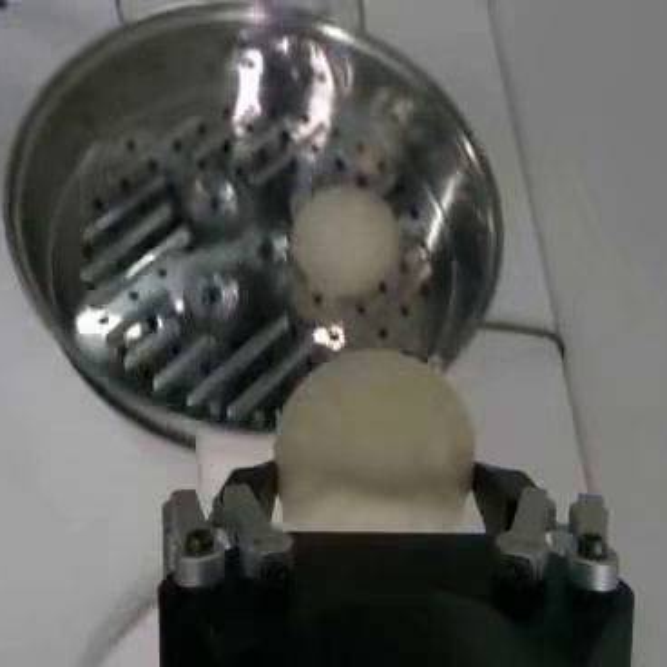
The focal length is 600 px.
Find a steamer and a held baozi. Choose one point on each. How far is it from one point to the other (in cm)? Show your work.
Steamer: at (125, 165), depth ≈ 42.4 cm
Held baozi: at (368, 435), depth ≈ 22.4 cm
Offset across the image ≈ 23.1 cm
Depth offset = 42.4 − 22.4 = 20.0 cm
Straight-line distance = √(offset across the image² + depth offset²) = √(23.1² + 20.0²) = 30.6 cm
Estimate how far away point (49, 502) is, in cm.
47.0
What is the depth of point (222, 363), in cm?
38.7
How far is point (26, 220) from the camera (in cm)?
34.2
